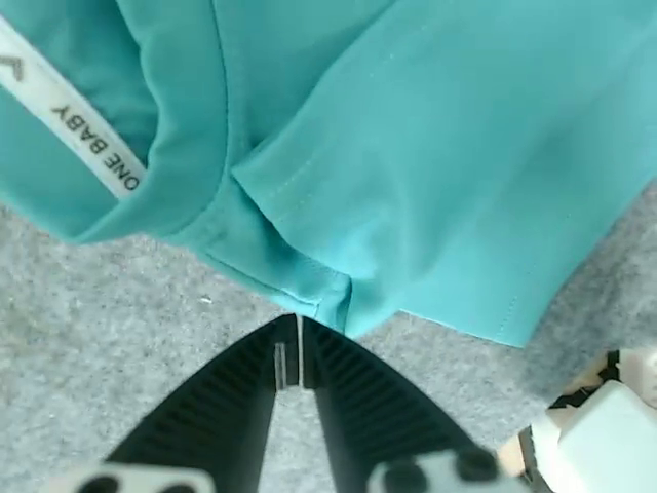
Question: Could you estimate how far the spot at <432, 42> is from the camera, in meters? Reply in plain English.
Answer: The estimated depth of the spot at <432, 42> from the camera is 0.134 meters.

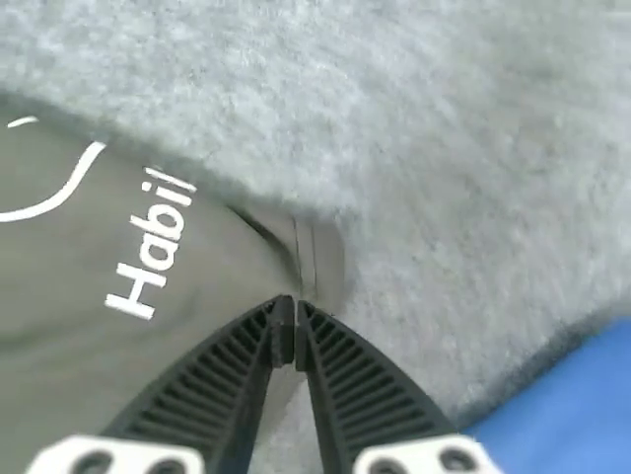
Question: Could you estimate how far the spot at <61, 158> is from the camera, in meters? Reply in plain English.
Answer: The estimated depth of the spot at <61, 158> from the camera is 0.151 meters.

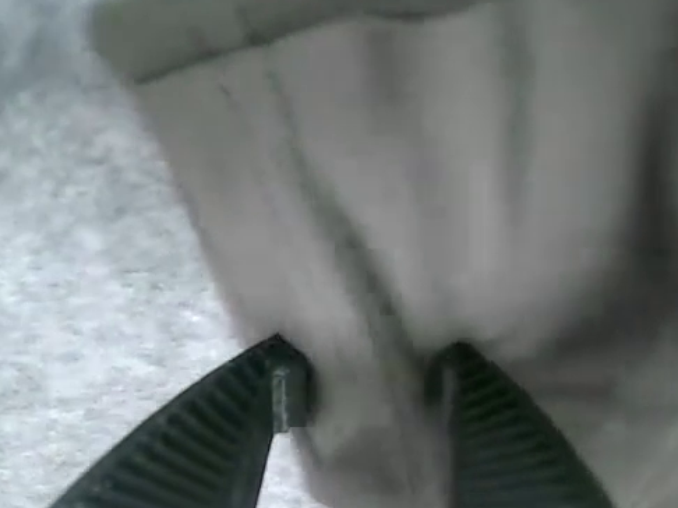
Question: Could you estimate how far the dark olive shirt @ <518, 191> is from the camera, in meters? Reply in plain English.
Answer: The estimated depth of the dark olive shirt @ <518, 191> from the camera is 0.099 meters.

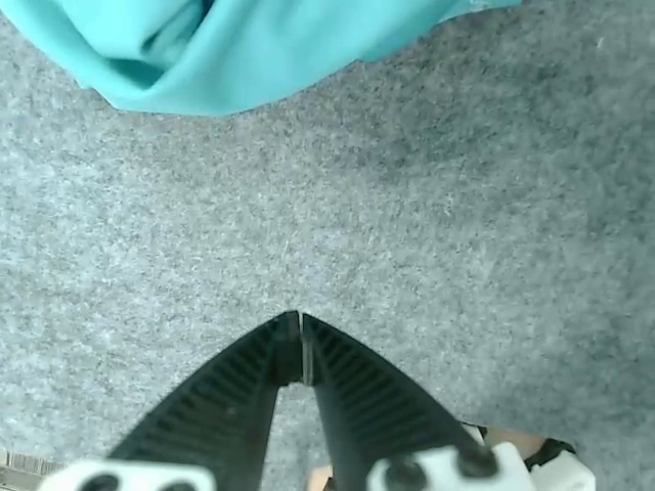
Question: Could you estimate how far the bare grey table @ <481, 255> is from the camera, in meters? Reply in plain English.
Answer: The estimated depth of the bare grey table @ <481, 255> from the camera is 0.193 meters.

